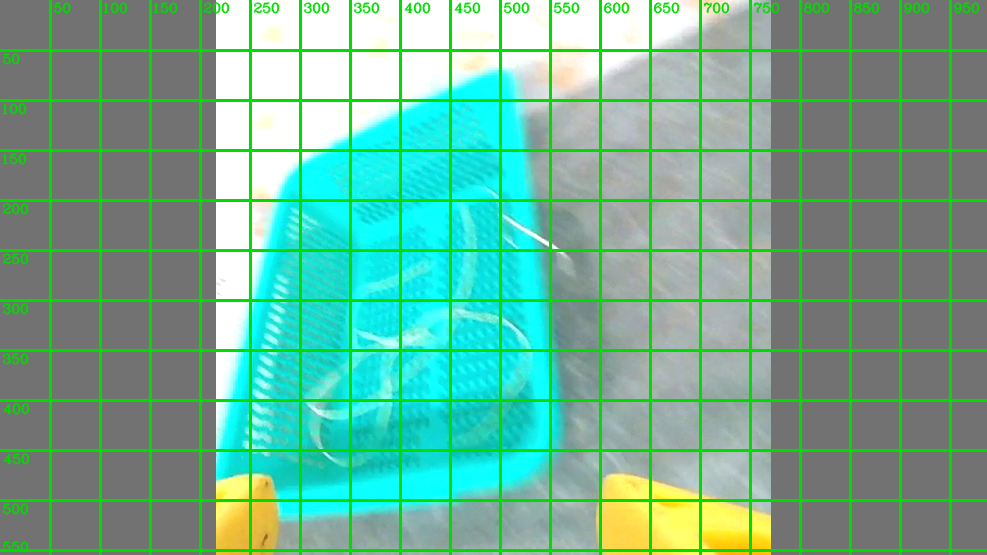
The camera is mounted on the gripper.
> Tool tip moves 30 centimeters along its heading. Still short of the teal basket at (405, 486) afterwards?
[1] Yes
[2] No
2
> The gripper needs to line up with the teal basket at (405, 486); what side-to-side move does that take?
Left by 1.7 centimeters
